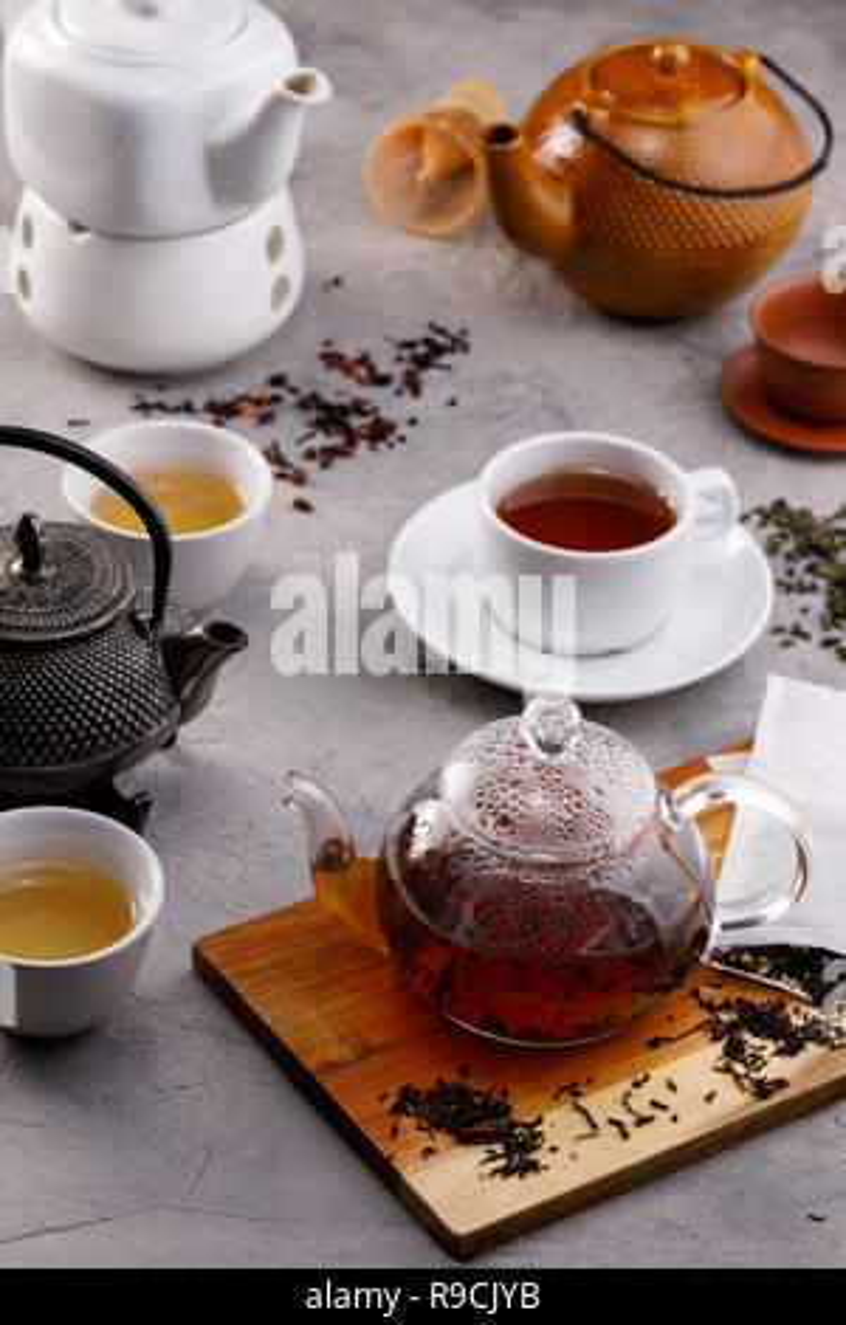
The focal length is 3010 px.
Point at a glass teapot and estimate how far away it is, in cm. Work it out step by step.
Pixel: (542, 875)
Endpoints: (317, 880), (802, 875)
Span in the image = √((802 − 317)² + (880 − 875)²) = 485 px
True span ≈ 16.6 cm
Depth = focal length × true span ÷ span in the image = 3010 × 16.6 ÷ 485 = 103.0 cm
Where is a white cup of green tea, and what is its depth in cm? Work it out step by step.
Pixel: (187, 500)
Endpoints: (91, 441), (255, 545)
Span in the image = √((255 − 91)² + (545 − 441)²) = 194 px
True span ≈ 7.9 cm
Depth = focal length × true span ÷ span in the image = 3010 × 7.9 ÷ 194 = 122.6 cm
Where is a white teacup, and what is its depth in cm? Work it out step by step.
Pixel: (596, 576)
Endpoints: (489, 596), (734, 494)
Span in the image = √((734 − 489)² + (596 − 494)²) = 265 px
True span ≈ 10.6 cm
Depth = focal length × true span ÷ span in the image = 3010 × 10.6 ÷ 265 = 120.4 cm
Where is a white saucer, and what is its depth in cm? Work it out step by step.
Pixel: (607, 678)
Endpoints: (393, 593), (759, 632)
Span in the image = √((759 − 393)² + (632 − 593)²) = 368 px
True span ≈ 15.1 cm
Depth = focal length × true span ÷ span in the image = 3010 × 15.1 ÷ 368 = 123.5 cm
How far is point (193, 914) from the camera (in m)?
1.121
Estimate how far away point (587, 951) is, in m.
1.019
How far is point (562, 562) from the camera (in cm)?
117.9
